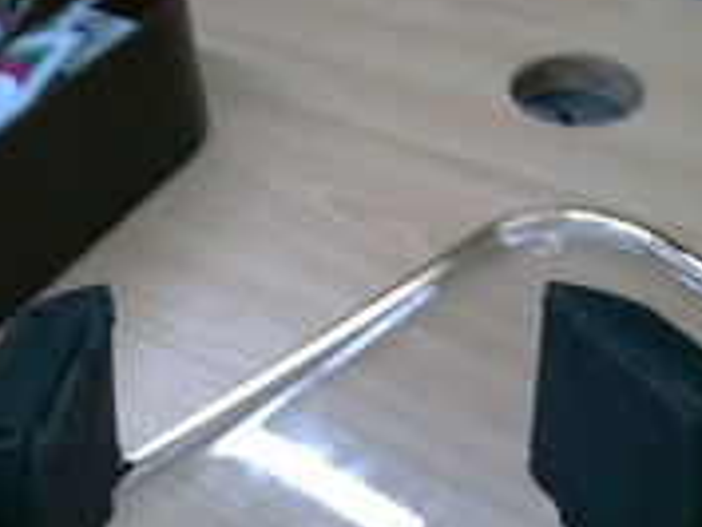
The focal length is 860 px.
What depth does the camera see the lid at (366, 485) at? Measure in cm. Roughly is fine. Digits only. 23
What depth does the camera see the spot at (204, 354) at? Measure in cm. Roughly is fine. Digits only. 26
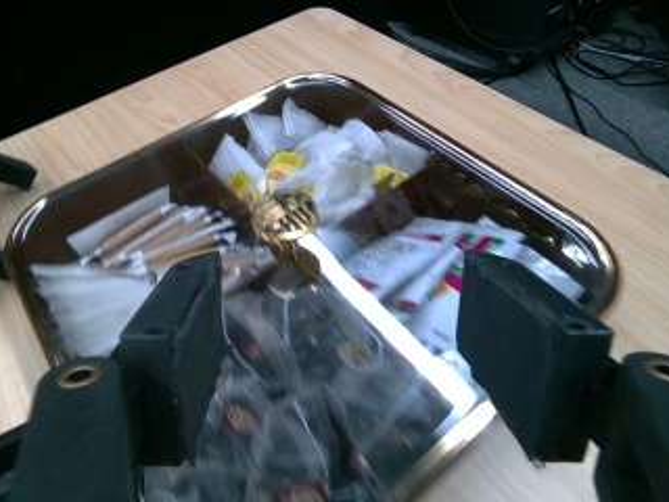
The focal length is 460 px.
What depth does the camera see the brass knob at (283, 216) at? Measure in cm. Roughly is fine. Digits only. 25
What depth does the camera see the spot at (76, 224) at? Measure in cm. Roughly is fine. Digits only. 27
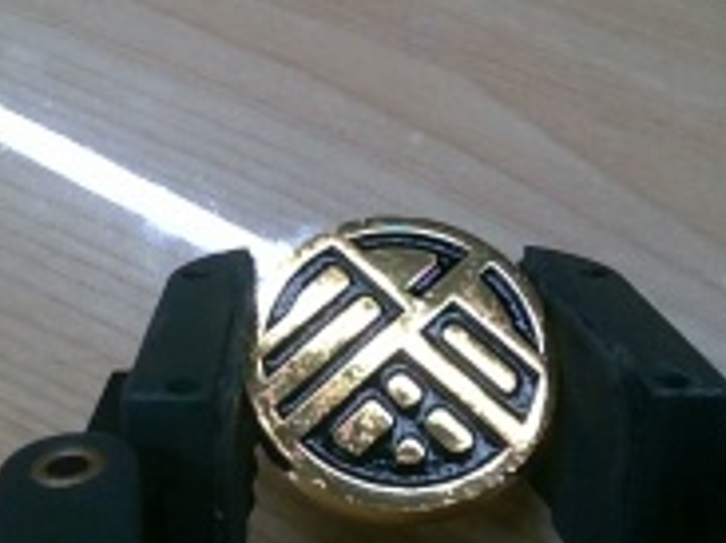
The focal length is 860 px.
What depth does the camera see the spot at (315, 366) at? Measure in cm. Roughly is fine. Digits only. 9
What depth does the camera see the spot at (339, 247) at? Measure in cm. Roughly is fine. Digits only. 10
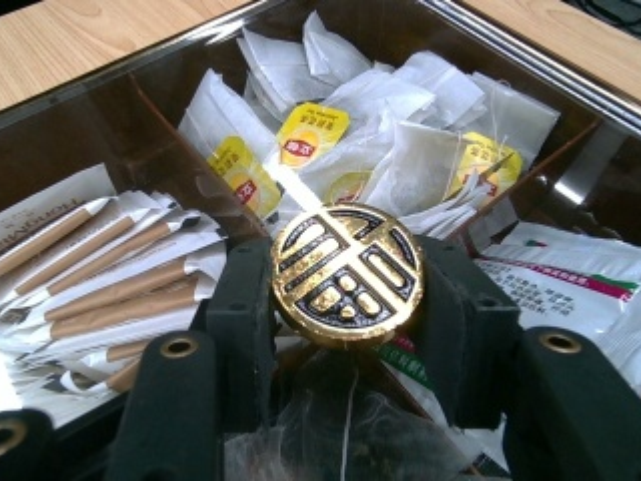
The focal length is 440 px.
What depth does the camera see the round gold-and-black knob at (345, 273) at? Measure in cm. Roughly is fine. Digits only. 9
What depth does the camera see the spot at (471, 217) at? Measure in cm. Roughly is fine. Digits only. 14
